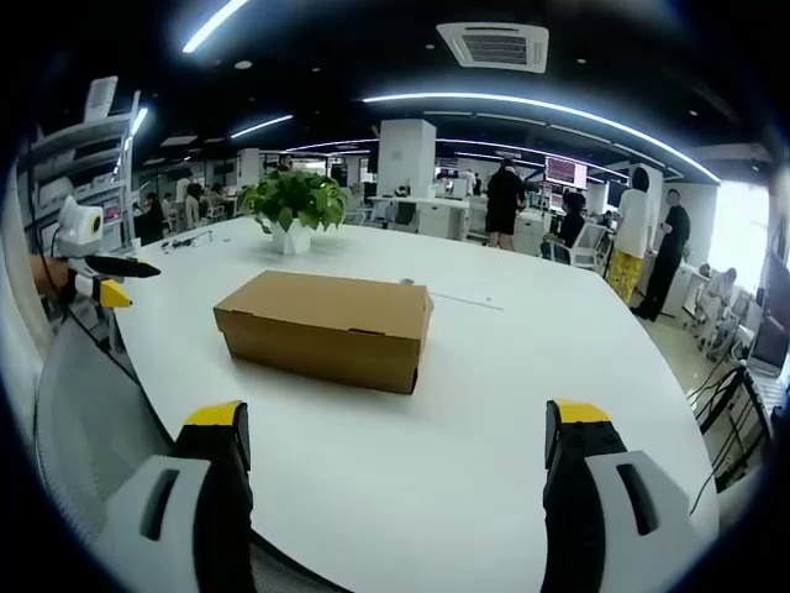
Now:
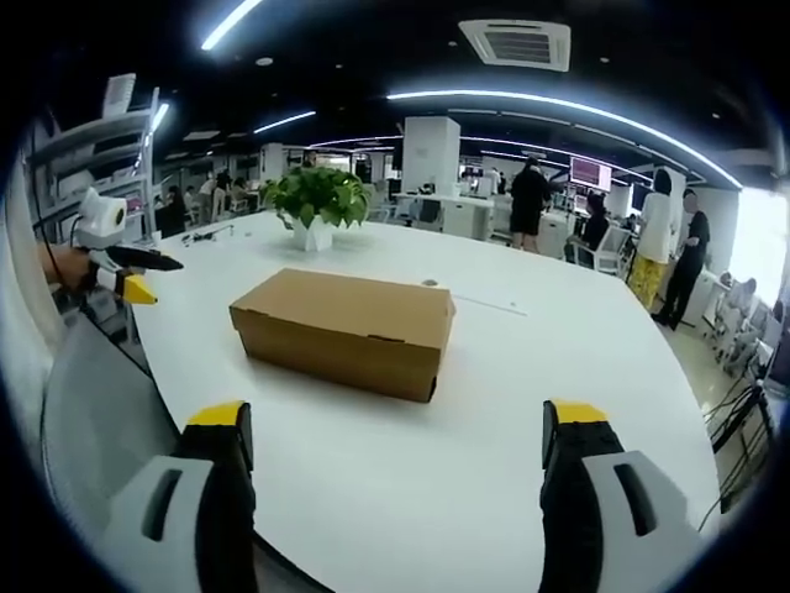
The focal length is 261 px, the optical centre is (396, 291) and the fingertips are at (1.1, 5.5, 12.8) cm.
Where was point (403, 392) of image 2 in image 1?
[386, 384]
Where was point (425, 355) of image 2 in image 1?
[405, 346]
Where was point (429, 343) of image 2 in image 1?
[408, 335]
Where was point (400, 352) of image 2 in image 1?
[381, 345]
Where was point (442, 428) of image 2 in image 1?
[427, 419]
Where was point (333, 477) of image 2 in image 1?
[324, 471]
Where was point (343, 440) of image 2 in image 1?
[331, 434]
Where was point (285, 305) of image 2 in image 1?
[268, 305]
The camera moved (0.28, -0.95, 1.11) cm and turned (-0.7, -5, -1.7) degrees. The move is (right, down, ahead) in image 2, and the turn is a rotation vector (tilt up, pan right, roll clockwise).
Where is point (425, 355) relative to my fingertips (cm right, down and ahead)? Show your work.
In image 1: (405, 346)
Lens distortion: small
With the camera's turn undone = (405, 346) rotated by (0.7, 5, 1.7) degrees = (426, 344)
Shift in y = 344 - 355 = -11 px
Pixels from centre = 344 - 291 = 53 px
Depth = (focal length * move down - pixels from centre * move ahead) / shift = (261 * (-0.95) - 53 * 1.11) / (-11) = (-247.95 - 58.83) / (-11) = -306.78 / (-11) = 27.9 cm
Right of the camera ≈ 3.2 cm
Down from the camera ≈ 7.0 cm
Offset = (right, down, depth) - fingertips = (3.2, 7.0, 27.9) - (1.1, 5.5, 12.8) = (2.1, 1.5, 15.1) cm
Between the fingers? no
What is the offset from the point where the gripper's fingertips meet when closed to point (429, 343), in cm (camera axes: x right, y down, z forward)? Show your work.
In image 1: (408, 335)
Lens distortion: too large to triangulate
Depth ≈ 27.0 cm
Right of the camera = (x - centre x) * depth / focal length = (429 - 396) * 27.0 / 261 = 3.4 cm
Down from the camera = (y - centre y) * depth / focal length = (343 - 291) * 27.0 / 261 = 5.4 cm
Offset = (right, down, depth) - fingertips = (3.4, 5.4, 27.0) - (1.1, 5.5, 12.8) = (2.3, -0.1, 14.2) cm
Between the fingers? no
